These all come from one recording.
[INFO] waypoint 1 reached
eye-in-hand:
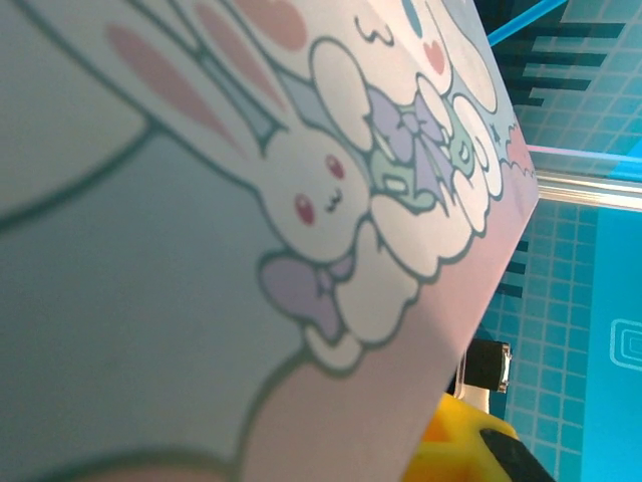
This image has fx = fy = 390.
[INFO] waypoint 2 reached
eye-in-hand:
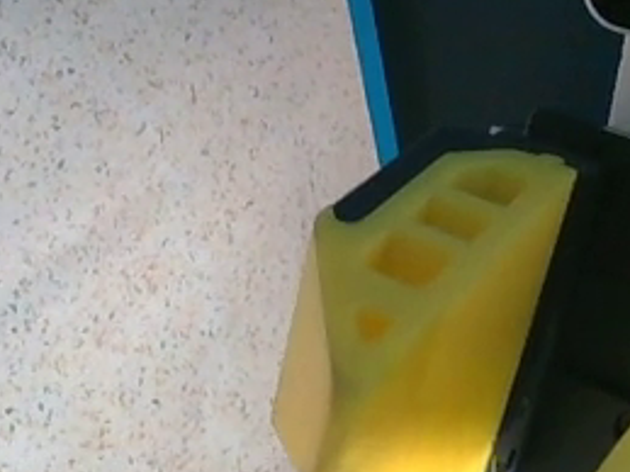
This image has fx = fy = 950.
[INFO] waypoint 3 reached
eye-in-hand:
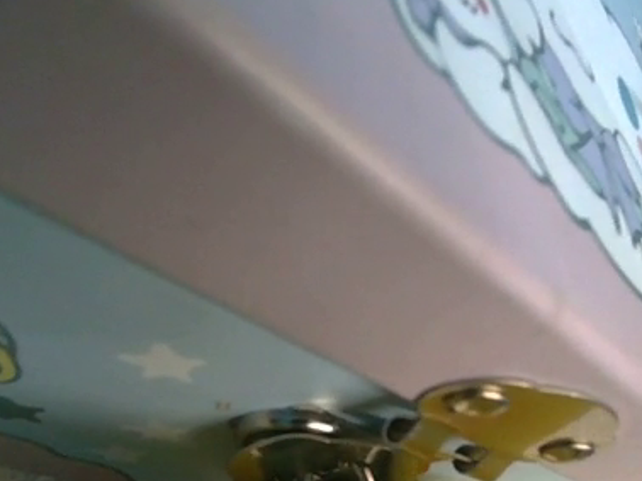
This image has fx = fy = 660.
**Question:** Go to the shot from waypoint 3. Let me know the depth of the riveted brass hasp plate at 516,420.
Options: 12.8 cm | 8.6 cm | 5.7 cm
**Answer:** 5.7 cm

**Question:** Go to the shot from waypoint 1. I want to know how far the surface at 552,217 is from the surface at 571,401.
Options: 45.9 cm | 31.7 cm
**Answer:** 31.7 cm

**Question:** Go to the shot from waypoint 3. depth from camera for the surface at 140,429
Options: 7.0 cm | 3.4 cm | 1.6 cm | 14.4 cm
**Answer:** 7.0 cm

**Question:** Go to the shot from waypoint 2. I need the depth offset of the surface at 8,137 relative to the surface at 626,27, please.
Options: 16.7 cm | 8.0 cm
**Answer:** 16.7 cm

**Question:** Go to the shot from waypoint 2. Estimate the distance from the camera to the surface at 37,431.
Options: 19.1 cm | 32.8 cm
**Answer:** 32.8 cm

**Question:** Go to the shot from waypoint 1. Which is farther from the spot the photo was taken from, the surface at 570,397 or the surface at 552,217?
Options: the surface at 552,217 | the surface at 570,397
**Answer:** the surface at 552,217

